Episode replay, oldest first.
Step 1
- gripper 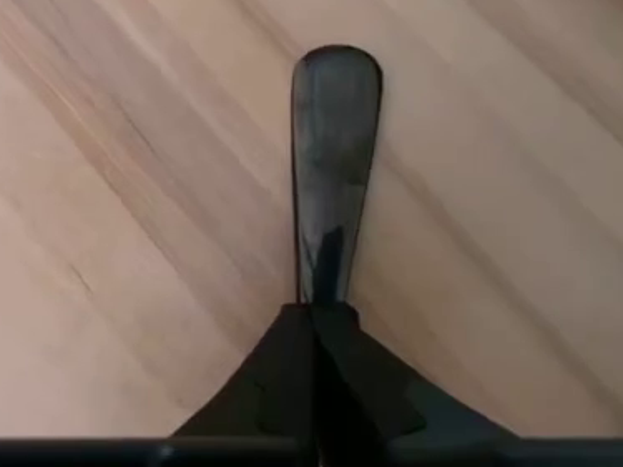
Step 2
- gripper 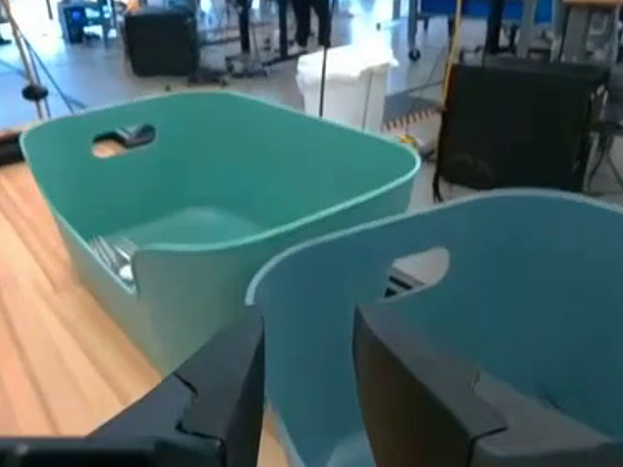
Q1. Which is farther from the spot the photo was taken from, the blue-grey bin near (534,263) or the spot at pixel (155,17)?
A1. The spot at pixel (155,17).

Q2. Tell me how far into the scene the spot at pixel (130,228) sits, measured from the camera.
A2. 48.3 cm.

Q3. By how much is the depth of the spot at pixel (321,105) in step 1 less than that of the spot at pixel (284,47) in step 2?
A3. 491.5 cm.

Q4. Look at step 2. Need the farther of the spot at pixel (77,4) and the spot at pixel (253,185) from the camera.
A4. The spot at pixel (77,4).

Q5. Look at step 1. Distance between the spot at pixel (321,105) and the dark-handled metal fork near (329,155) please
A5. 0.9 cm.

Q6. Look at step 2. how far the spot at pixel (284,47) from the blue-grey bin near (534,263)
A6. 505.6 cm.

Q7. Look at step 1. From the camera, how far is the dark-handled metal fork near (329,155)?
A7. 10.2 cm.

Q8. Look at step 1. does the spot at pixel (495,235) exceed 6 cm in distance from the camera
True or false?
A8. True.

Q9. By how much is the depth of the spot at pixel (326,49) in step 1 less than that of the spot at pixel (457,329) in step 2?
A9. 19.0 cm.

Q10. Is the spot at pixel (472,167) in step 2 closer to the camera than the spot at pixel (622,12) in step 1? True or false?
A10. False.

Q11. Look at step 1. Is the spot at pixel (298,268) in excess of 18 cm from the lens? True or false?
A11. False.

